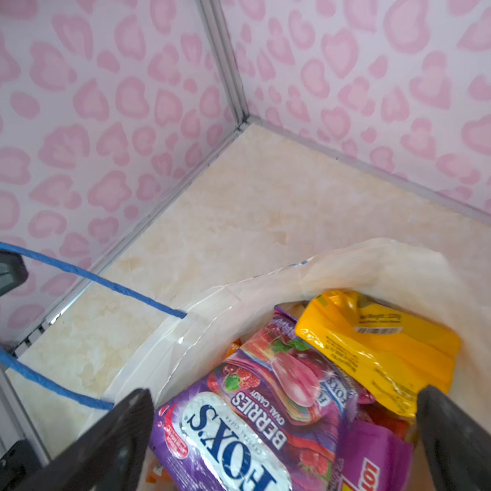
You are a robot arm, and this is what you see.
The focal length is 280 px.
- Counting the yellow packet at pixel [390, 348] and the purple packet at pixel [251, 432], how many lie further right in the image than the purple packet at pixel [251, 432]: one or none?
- one
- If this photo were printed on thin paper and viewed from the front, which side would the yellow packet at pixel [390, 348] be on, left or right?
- right
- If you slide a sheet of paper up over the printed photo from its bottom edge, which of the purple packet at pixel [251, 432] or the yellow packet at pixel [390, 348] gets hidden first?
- the purple packet
